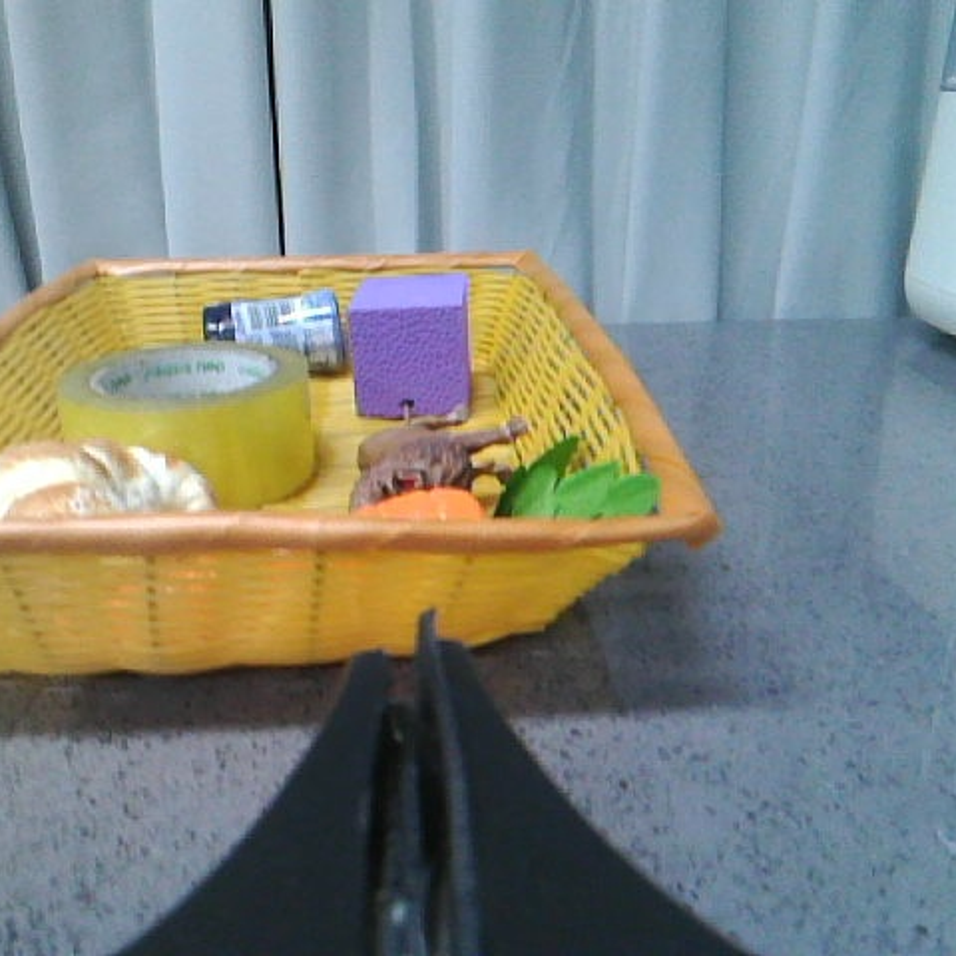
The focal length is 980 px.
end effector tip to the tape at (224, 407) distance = 294 mm
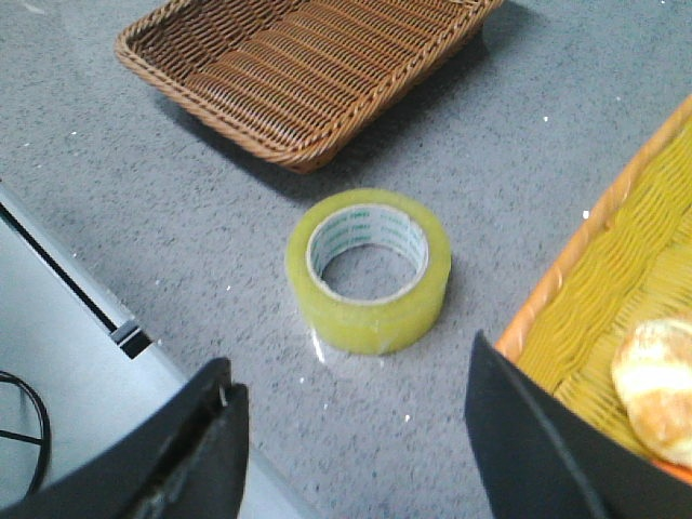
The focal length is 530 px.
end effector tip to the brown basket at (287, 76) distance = 447 mm
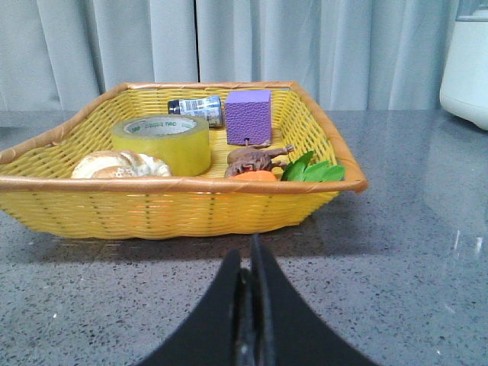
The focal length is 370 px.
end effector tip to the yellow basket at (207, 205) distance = 154 mm
